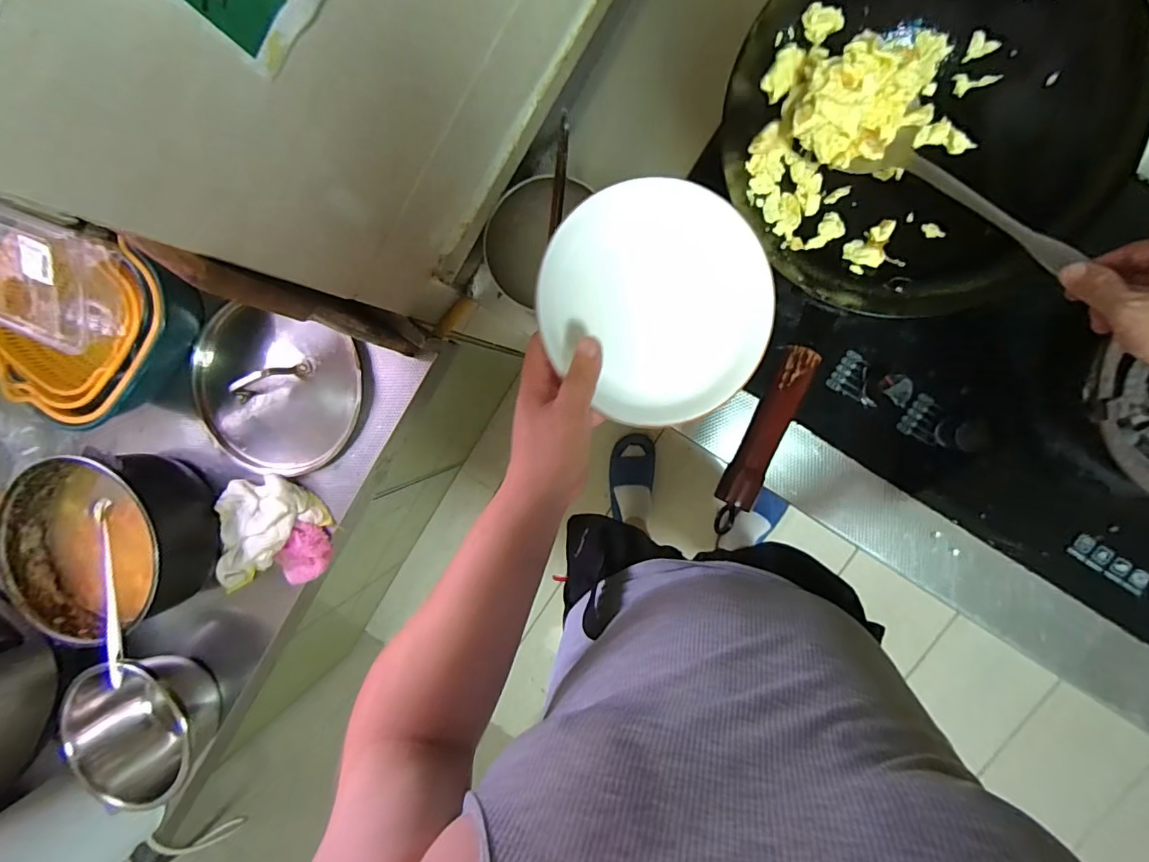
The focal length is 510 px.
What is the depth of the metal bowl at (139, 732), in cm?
70.4
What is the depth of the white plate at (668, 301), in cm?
37.8
